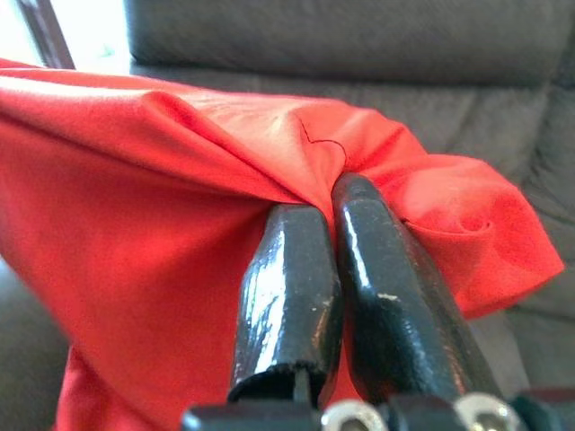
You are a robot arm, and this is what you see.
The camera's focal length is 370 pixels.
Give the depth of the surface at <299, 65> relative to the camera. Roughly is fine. 528mm
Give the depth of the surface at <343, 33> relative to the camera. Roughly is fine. 485mm
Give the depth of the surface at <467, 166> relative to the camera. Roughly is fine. 97mm
